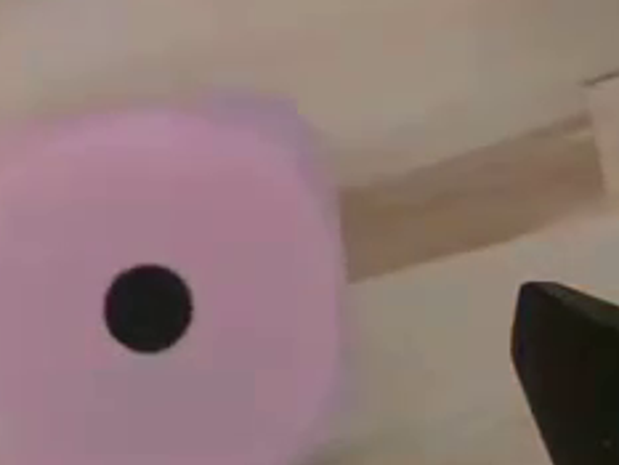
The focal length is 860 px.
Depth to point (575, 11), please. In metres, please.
0.262 m
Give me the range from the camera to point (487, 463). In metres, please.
0.270 m
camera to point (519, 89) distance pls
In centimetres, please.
26.0 cm
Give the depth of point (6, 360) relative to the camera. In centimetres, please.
15.4 cm
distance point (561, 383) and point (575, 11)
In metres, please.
0.182 m
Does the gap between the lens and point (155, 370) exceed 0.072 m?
yes
